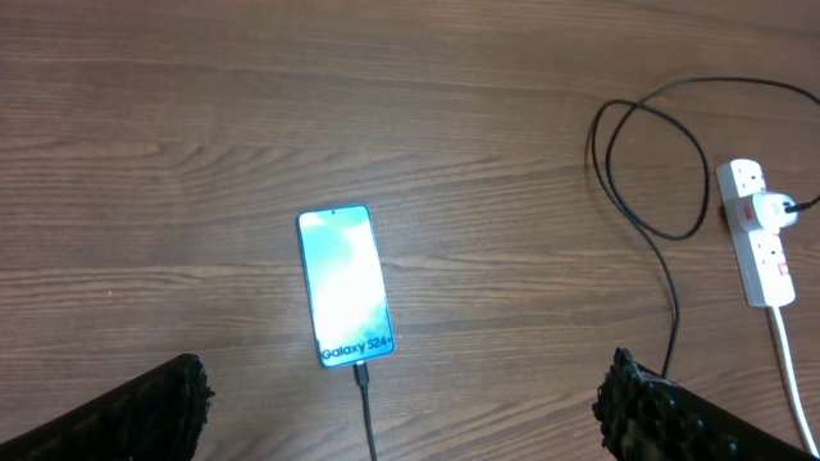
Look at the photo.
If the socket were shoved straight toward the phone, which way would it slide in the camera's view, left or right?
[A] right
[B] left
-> B
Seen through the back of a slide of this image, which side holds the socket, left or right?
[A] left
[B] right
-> A
